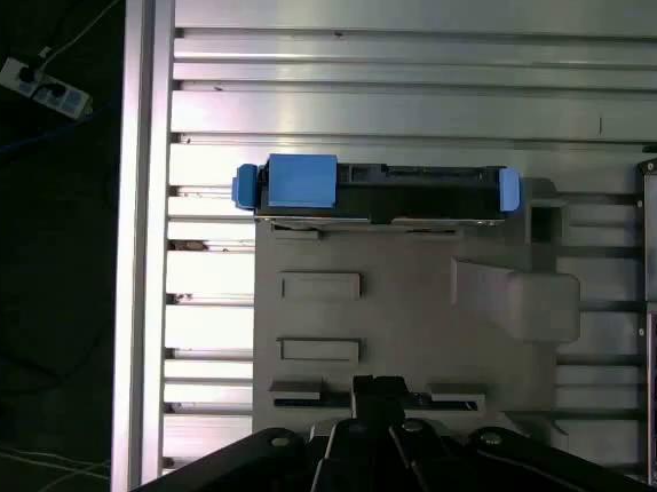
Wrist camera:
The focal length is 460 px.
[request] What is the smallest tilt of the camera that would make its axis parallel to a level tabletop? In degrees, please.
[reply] 88
